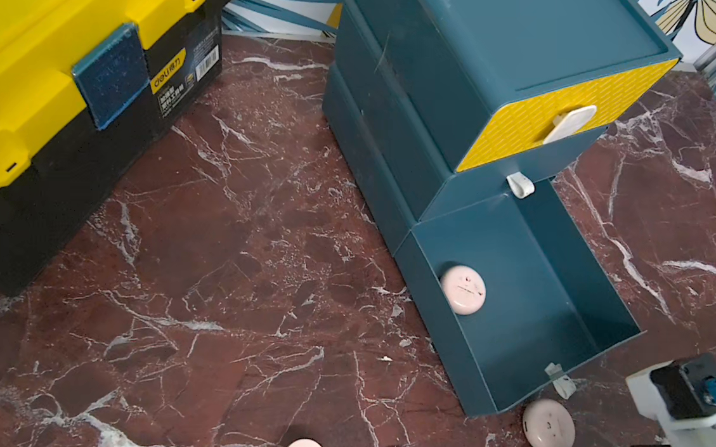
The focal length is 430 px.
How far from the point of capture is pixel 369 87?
1.359 ft

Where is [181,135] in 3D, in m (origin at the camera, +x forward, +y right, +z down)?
(0.477, -0.201, -0.092)

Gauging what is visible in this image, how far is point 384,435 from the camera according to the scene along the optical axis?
385 mm

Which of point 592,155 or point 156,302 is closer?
point 156,302

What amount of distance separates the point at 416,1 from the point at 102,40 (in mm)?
235

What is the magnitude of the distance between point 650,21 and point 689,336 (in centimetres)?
35.5

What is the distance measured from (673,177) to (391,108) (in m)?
0.49

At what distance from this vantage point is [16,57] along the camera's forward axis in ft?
0.87

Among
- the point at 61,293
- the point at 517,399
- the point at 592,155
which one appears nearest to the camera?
the point at 61,293

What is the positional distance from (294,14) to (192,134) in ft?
0.74

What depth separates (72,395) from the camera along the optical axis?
0.34 metres

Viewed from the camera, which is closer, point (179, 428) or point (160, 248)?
point (179, 428)

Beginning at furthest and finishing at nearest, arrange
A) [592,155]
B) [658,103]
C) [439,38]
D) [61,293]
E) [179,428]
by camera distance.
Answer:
[658,103]
[592,155]
[61,293]
[179,428]
[439,38]

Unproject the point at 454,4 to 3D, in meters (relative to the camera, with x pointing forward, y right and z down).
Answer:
(0.318, 0.067, -0.144)

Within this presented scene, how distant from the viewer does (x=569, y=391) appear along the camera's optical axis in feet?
1.39

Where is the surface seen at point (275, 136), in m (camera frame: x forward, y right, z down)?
(0.509, -0.100, -0.095)

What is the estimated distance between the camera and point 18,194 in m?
0.29

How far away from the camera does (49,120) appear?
0.29 metres

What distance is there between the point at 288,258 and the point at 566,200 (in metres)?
0.37

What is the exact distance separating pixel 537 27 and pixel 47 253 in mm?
442

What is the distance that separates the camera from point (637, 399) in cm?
29.8

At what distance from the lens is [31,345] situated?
34.5 centimetres

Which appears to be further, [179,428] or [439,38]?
[179,428]
